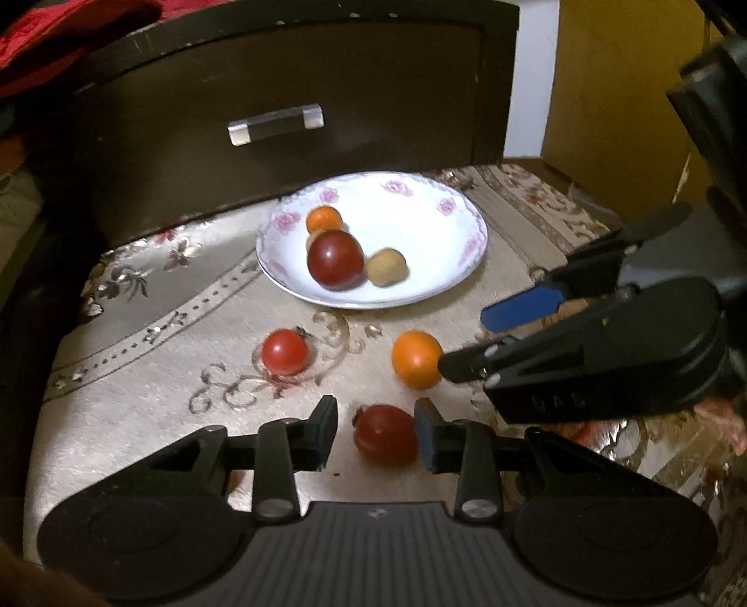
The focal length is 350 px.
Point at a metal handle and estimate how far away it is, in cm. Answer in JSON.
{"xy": [245, 131], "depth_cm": 26.6}
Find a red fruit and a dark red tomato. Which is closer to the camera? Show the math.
Red fruit: at (335, 262), depth ≈ 22.5 cm
Dark red tomato: at (385, 437), depth ≈ 16.0 cm
Compare the depths: 16.0 < 22.5
Closer to the camera: dark red tomato
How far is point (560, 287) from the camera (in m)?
0.158
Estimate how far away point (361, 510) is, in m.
0.059
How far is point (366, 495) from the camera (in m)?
0.160
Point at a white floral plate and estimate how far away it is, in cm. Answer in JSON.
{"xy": [416, 215], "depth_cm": 30.2}
